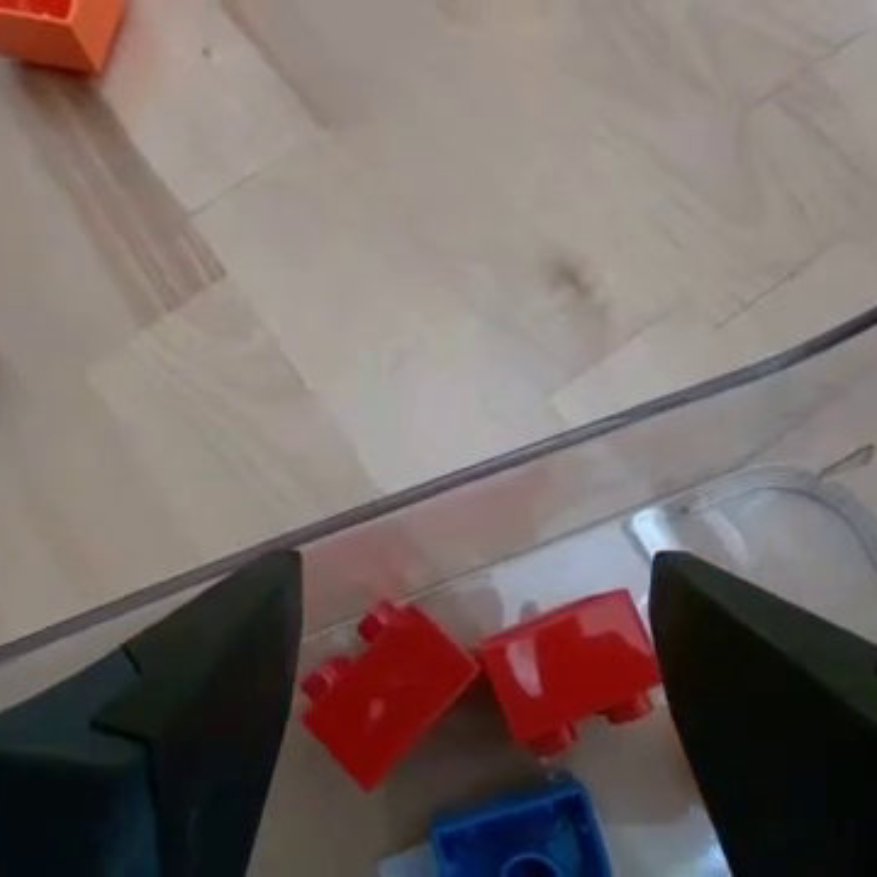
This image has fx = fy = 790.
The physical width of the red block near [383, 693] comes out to 0.8 inches.
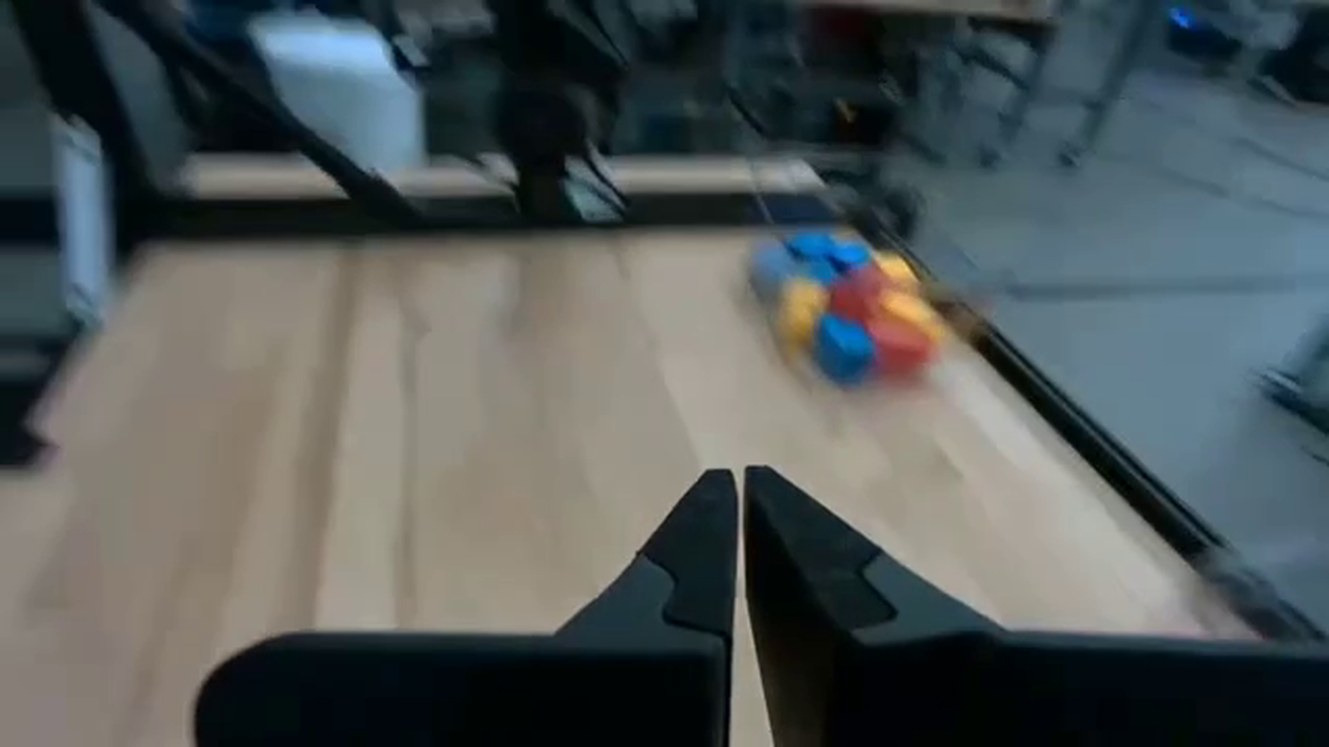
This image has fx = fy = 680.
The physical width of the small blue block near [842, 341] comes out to 2.1 inches.
